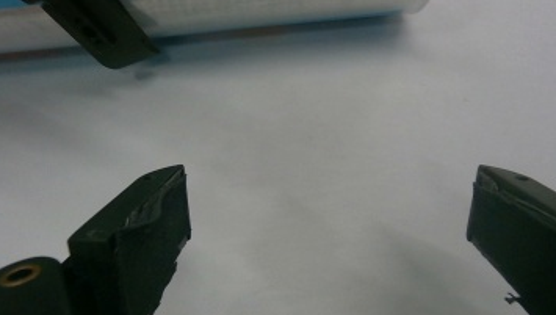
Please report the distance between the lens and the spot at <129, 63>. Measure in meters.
The depth is 0.164 m.
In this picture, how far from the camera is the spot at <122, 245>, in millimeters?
I'd say 66 mm.
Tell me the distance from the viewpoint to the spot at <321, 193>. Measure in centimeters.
About 13.3 cm.
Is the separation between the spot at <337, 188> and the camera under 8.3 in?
yep
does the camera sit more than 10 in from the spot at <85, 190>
nope
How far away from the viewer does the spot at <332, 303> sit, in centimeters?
Somewhere near 11.3 cm.
